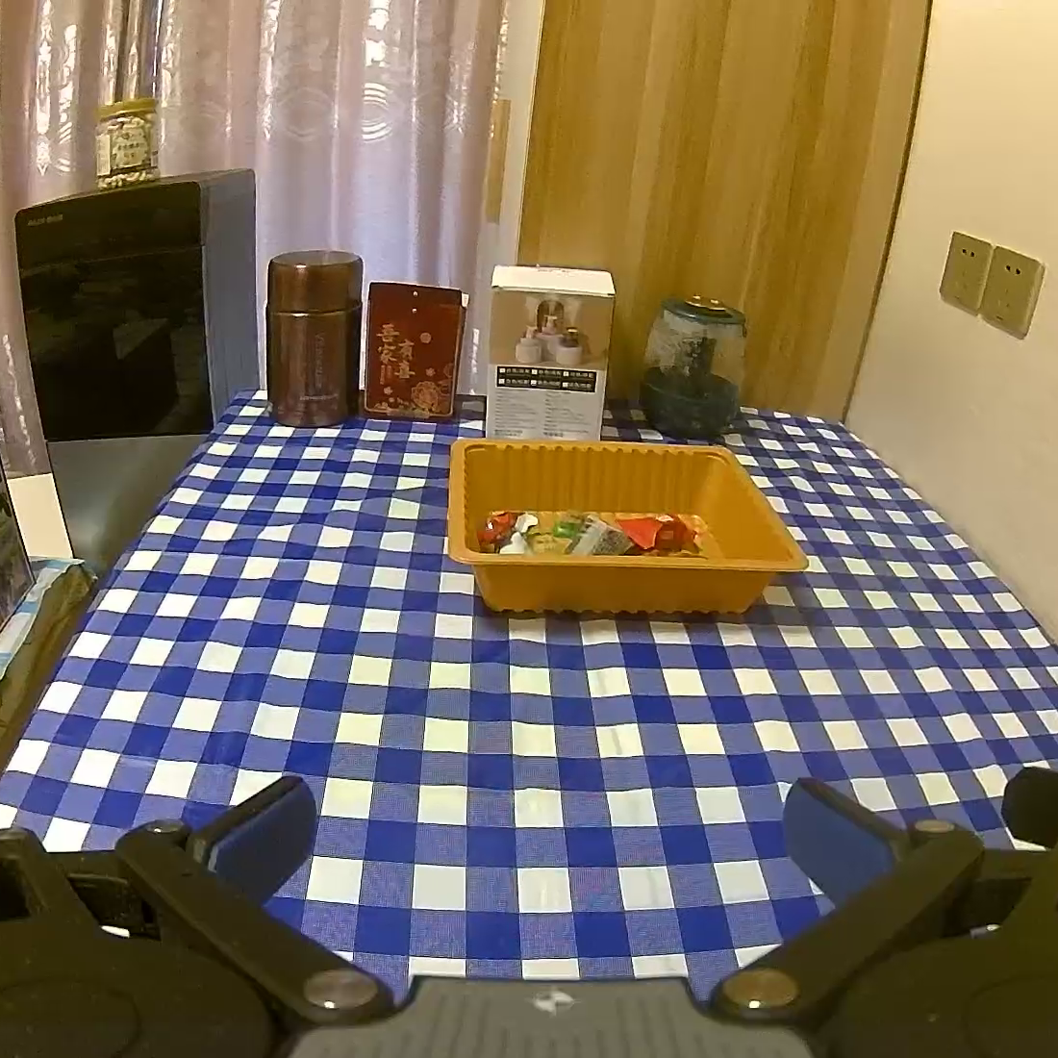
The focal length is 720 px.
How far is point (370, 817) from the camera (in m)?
0.387
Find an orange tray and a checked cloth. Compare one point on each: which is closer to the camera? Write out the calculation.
Orange tray: pixel (755, 506), depth ≈ 61.4 cm
Checked cloth: pixel (571, 693), depth ≈ 49.6 cm
Depths: 49.6 < 61.4
Closer: checked cloth
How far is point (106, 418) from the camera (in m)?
0.929
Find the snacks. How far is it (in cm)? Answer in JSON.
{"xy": [591, 532], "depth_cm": 62.2}
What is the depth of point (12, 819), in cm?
32.8
